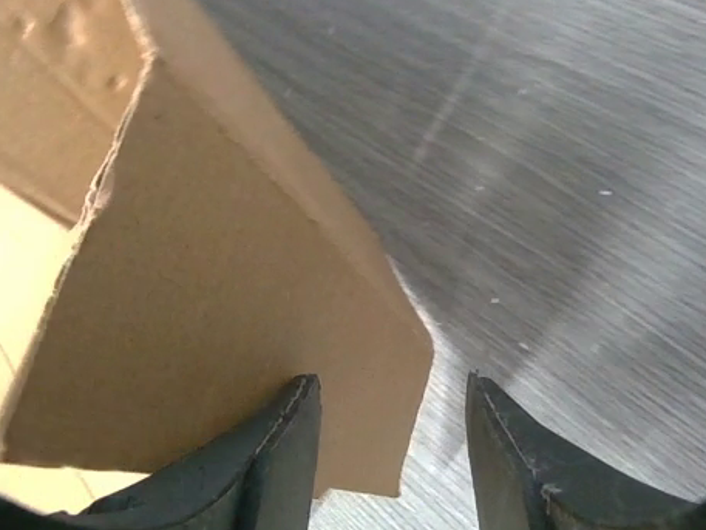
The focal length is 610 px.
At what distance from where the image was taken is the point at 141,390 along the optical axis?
0.354ft

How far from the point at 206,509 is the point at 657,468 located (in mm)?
183

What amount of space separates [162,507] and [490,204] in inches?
7.73

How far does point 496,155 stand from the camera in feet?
0.80

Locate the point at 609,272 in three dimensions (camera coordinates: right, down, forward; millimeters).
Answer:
(93, 3, 214)

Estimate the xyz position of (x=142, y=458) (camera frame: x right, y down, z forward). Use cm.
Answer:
(-3.8, 3.5, 11.1)

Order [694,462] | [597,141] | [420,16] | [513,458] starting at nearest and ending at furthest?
[513,458] < [694,462] < [597,141] < [420,16]

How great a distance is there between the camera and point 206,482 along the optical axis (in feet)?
0.27

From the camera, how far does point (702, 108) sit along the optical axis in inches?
7.93

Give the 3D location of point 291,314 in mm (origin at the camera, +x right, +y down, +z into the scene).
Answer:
(-14, 11, 139)

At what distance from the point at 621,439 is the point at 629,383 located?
20 millimetres

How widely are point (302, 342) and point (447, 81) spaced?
15.8 centimetres

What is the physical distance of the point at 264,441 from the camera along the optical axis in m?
0.10

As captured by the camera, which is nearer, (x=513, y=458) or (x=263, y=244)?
(x=513, y=458)

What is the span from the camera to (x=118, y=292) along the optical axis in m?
0.10

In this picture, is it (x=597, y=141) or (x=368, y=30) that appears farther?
(x=368, y=30)

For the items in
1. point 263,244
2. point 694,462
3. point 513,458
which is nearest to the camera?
point 513,458

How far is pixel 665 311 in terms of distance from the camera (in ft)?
0.66

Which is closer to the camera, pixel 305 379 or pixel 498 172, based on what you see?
pixel 305 379

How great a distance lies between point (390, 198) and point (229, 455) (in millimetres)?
190

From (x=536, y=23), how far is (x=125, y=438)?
213 mm

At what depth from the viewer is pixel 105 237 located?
97 mm

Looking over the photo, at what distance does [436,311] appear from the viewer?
0.829ft
